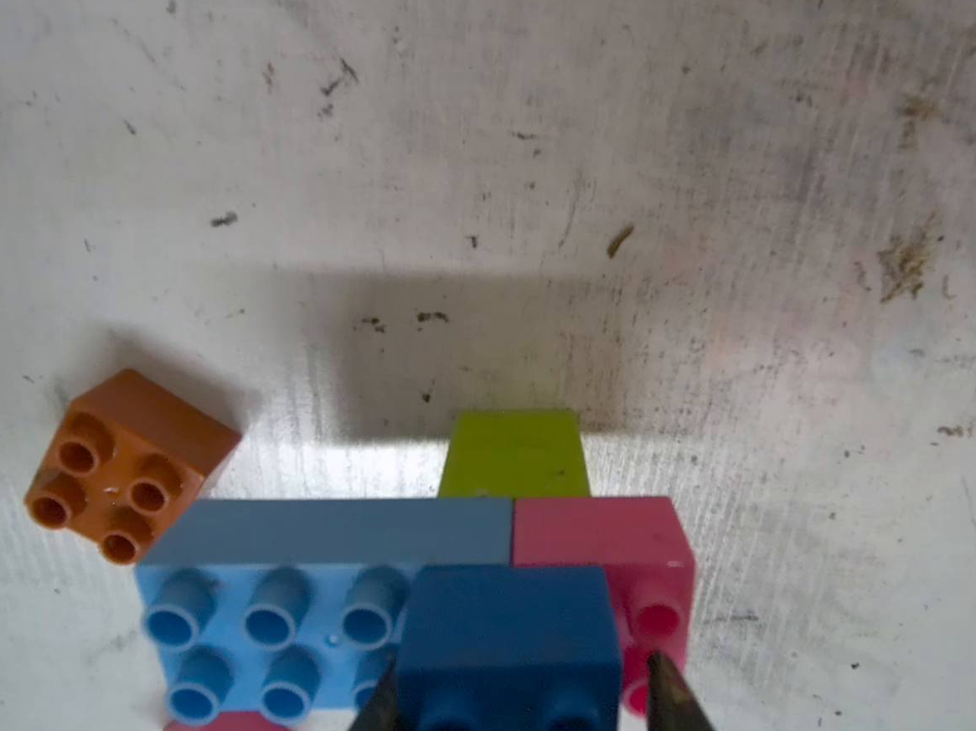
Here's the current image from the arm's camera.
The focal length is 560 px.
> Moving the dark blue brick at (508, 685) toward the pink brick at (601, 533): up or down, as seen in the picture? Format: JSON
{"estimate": "up"}
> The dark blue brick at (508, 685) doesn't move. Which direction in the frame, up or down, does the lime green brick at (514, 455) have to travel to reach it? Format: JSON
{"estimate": "down"}
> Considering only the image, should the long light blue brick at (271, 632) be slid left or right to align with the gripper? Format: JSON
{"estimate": "right"}
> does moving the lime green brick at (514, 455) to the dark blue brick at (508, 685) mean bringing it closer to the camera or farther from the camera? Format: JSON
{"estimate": "closer"}
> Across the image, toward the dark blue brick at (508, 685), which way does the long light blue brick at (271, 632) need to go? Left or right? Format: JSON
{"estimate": "right"}
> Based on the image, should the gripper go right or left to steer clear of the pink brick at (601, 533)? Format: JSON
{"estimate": "left"}
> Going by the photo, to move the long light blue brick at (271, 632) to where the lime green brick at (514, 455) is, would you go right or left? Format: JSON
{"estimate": "right"}
